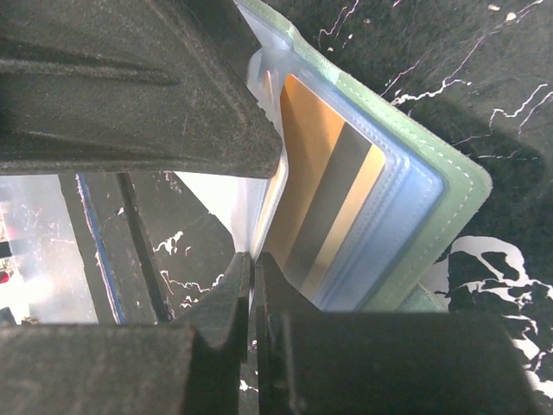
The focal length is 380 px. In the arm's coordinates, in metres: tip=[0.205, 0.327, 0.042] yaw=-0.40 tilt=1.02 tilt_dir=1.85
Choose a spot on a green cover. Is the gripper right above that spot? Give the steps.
Green cover: at (465, 194)
Spot straight below the gripper: (299, 246)
Gap right in the picture: about 0.072 m
Gap up in the picture: about 0.030 m
Picture right, in the arm's axes = (cos(yaw), sin(yaw)) = (cos(-0.40), sin(-0.40)) = (0.921, -0.389)
Picture up, in the arm's axes = (-sin(yaw), cos(yaw)) = (0.389, 0.921)
Move = gap right * picture right + gap up * picture up = 0.072 * (0.921, -0.389) + 0.030 * (0.389, 0.921) = (0.078, 0.000) m
Goal = tip + move = (0.205, 0.327) + (0.078, 0.000) = (0.283, 0.327) m
Distance to move = sqrt(0.078^2 + 0.000^2) = 0.078 m
Lined up (within 0.02 m)? 0.078 >= 0.02, so no
